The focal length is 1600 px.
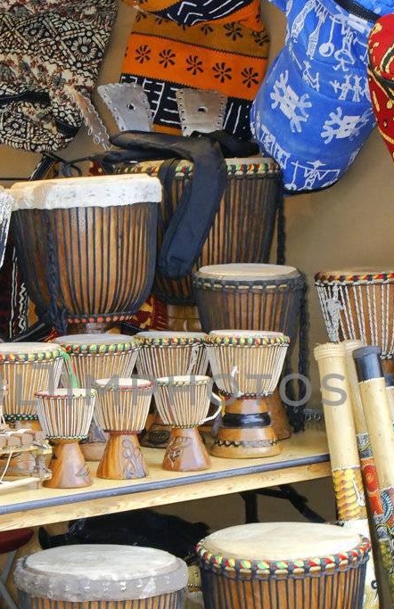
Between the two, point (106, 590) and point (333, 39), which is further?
point (333, 39)

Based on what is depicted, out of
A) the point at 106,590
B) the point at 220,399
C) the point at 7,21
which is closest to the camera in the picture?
the point at 106,590

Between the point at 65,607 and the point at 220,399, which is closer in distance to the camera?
the point at 65,607

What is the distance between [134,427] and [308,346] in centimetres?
106

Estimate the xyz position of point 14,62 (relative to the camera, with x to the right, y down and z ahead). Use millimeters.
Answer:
(-605, -800, 5345)

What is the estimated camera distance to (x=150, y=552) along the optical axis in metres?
3.85

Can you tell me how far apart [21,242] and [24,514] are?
3.42ft

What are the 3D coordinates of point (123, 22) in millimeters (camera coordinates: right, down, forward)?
(-240, -915, 5266)

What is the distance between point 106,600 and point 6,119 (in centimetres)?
224

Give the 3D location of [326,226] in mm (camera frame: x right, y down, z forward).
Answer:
(389, -235, 4852)

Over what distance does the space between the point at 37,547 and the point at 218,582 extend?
1589 mm

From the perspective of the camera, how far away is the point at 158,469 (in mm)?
4166

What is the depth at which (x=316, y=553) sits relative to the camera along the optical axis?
3818 mm

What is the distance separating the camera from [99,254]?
438 centimetres

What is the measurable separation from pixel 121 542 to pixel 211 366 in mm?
687

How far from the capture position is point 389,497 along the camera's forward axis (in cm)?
409

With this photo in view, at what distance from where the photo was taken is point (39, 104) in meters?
5.39

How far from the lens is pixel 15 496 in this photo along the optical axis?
3.78 metres

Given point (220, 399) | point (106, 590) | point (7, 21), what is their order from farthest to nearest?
point (7, 21) → point (220, 399) → point (106, 590)

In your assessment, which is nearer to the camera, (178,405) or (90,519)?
(178,405)

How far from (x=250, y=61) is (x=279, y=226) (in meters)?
0.51

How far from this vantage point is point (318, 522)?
472 centimetres

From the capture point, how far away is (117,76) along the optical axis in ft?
17.4
